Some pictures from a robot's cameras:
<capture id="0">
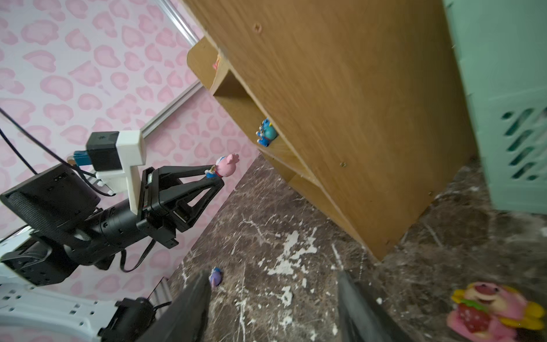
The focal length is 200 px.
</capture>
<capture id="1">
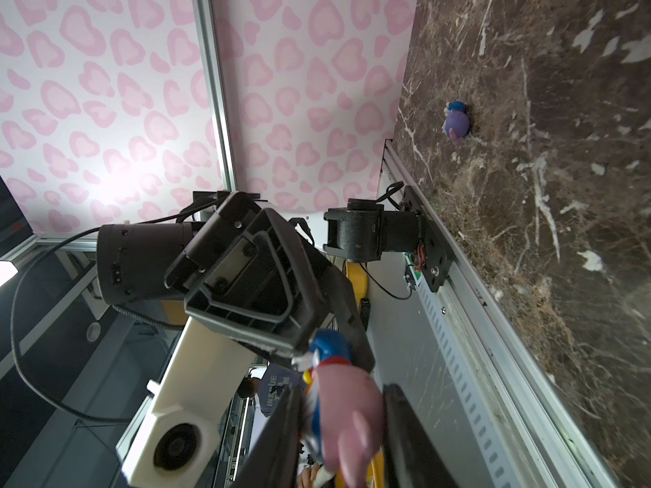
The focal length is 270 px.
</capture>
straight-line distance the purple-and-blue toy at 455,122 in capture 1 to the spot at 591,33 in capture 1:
0.136 m.
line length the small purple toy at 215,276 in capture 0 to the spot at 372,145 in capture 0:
0.465 m.
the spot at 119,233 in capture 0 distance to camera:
0.249 m.
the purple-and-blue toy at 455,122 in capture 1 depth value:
0.307 m.
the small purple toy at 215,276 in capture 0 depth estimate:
0.496 m.
